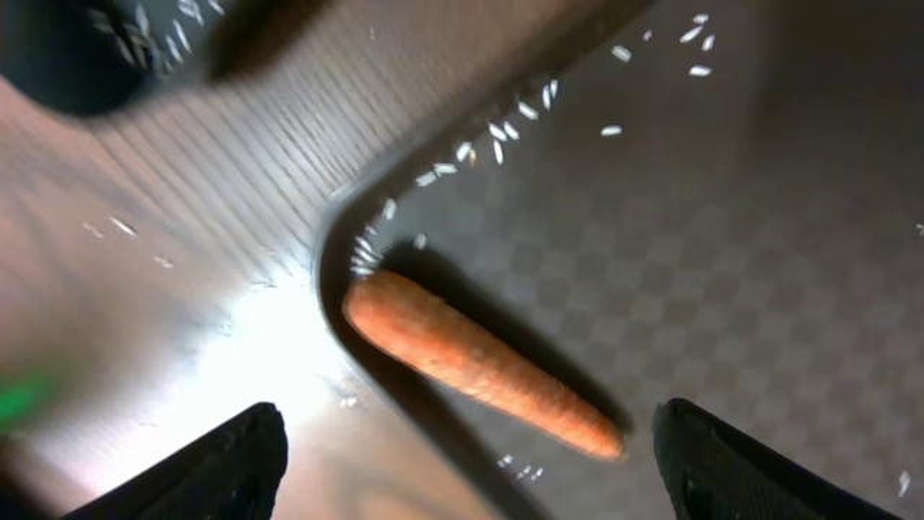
fingertip plane to the carrot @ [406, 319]: 3 in
the black tray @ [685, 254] from gripper fingertips: 5 in
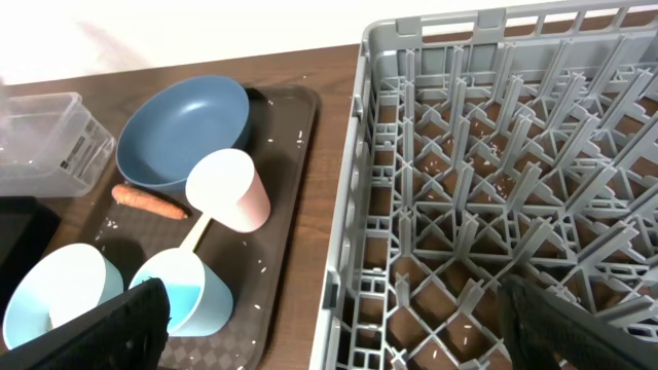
fingertip plane to the carrot: 13 in
the small light blue cup @ [207, 308] from gripper fingertips: 10 in
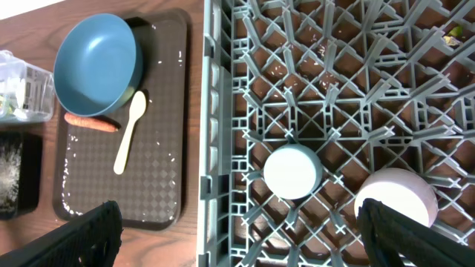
fingertip plane to the brown serving tray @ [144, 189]: 11 in
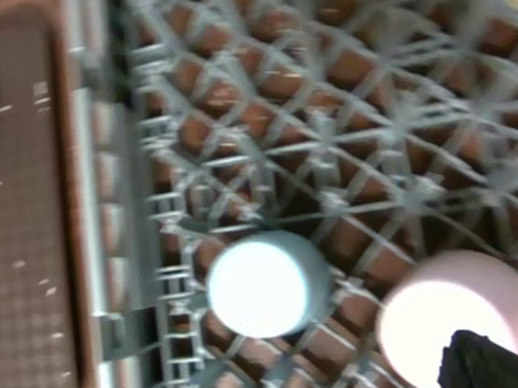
fingertip plane to the brown serving tray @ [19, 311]: 11 in
